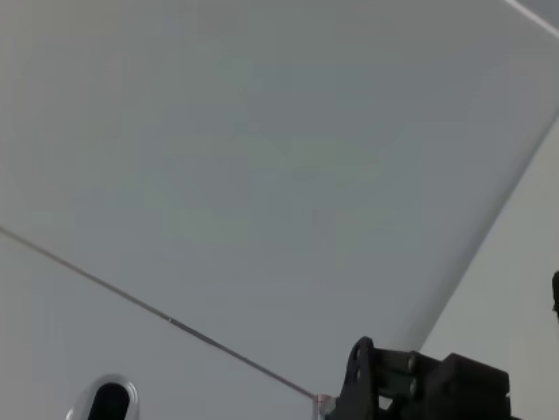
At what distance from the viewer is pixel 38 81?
0.664m

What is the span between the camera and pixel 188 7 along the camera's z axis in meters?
0.687

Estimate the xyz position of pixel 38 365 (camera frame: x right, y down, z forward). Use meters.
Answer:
(-0.203, 0.130, 0.691)

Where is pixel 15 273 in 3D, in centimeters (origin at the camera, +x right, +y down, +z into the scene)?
(-21.8, 5.2, 67.7)

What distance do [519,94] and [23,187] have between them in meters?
0.455

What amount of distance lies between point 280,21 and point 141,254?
9.25 inches

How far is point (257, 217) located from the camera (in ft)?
2.379

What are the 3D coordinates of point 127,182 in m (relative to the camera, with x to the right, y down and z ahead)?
(-0.129, -0.024, 0.693)

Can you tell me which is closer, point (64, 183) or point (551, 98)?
point (64, 183)

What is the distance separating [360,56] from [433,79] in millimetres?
73

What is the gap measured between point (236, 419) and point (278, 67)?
0.316 meters

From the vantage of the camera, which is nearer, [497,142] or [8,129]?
[8,129]

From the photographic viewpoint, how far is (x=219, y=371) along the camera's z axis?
73.2 cm

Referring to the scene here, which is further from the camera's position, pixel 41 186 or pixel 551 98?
pixel 551 98

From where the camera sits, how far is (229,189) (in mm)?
716

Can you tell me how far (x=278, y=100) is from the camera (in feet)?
2.351

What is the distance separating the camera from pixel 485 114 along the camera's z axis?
2.518ft

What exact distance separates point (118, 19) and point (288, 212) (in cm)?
22.1

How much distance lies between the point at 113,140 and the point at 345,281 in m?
0.245

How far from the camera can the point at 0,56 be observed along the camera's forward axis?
0.654 m

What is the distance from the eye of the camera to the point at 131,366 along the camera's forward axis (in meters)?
0.711
